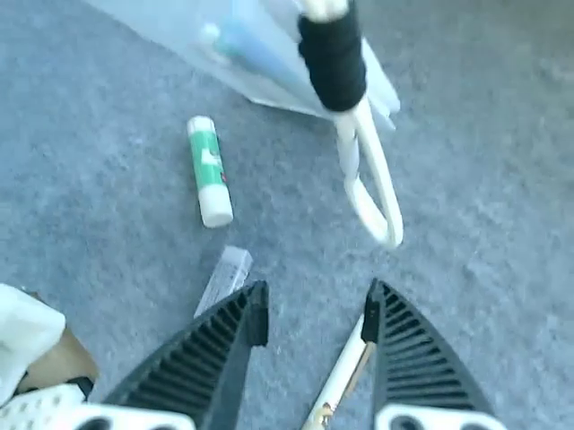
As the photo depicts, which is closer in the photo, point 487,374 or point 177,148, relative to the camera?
point 487,374

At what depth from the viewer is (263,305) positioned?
12.0cm

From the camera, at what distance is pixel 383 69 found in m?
0.329

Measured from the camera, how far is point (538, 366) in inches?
8.93

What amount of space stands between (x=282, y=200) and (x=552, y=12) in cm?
29.7

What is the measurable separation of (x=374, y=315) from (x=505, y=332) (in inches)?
6.41

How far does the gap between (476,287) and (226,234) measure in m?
0.162

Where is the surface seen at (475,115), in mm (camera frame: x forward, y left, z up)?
(306, -135, 76)

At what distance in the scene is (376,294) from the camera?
11.7 cm

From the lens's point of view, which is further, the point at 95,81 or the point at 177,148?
the point at 95,81

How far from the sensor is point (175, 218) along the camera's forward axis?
27.7 cm

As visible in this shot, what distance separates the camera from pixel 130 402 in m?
0.077

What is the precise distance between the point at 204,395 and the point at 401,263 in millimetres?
194

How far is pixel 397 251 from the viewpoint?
26.0 cm

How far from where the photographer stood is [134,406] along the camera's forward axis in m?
0.076

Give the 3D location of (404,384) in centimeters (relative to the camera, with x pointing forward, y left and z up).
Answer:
(8.4, -2.2, -3.5)

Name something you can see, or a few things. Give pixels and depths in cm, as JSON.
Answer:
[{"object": "pencil", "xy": [341, 377], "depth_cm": 22.0}]

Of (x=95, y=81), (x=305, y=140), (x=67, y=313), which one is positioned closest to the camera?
(x=67, y=313)
